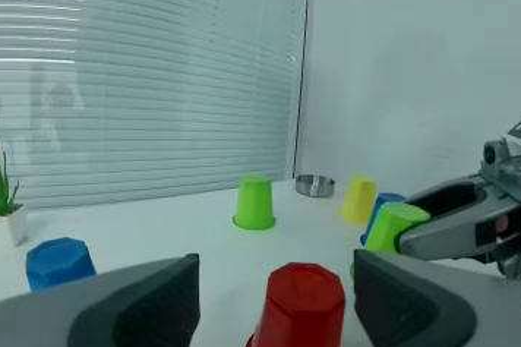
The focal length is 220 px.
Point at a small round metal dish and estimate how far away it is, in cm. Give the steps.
Position in the image: (324, 185)
Opposite edges: (296, 185), (334, 185)
Apparent size = 334 − 296 = 38 px
True size ≈ 9.4 cm
Distance from the camera = focal length × true size ÷ apparent size = 220 × 9.4 ÷ 38 = 54.4 cm
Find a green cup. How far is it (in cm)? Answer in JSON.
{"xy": [255, 204], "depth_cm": 34.7}
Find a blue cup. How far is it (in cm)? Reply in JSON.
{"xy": [385, 195], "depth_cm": 30.4}
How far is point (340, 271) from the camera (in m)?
0.25
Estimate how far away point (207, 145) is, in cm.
54.9
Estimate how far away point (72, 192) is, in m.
0.35
